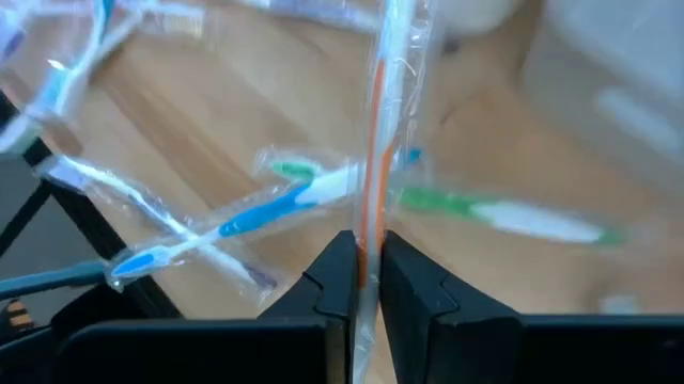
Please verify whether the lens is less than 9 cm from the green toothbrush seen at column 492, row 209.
no
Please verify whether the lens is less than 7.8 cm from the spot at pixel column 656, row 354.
yes
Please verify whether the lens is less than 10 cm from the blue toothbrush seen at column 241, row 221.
no
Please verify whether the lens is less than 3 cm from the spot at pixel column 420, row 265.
no
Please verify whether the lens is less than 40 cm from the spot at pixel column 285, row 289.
yes
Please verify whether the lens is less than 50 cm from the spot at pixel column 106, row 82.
yes
